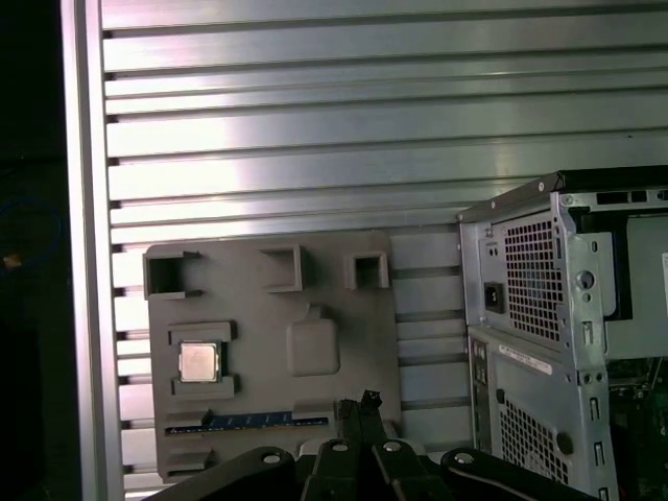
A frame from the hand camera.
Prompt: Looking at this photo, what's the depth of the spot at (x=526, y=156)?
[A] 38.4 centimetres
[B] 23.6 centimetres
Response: [A] 38.4 centimetres

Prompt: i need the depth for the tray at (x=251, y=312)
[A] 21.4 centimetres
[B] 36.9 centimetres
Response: [B] 36.9 centimetres

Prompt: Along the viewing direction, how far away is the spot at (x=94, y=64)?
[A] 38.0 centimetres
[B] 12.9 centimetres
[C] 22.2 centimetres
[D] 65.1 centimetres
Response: [A] 38.0 centimetres

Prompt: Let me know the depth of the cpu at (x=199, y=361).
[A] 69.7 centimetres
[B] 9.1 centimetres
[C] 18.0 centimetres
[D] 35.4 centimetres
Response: [D] 35.4 centimetres

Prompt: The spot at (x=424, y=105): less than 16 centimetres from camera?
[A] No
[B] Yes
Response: [A] No

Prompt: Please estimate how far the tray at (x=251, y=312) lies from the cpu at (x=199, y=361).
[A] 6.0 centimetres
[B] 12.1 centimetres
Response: [A] 6.0 centimetres

